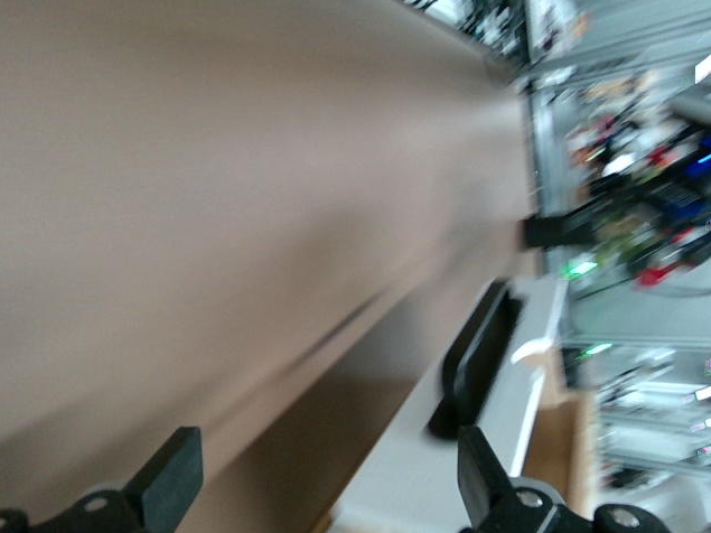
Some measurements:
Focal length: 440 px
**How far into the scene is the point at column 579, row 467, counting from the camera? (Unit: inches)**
15.0 in.

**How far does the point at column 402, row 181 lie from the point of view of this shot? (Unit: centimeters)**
55.2 cm.

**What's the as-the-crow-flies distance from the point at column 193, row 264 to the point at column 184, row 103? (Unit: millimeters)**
106 mm.

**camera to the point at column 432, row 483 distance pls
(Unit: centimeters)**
23.8 cm.

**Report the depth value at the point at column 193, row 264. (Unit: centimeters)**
28.3 cm.

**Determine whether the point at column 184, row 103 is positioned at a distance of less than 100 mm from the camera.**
Nope.

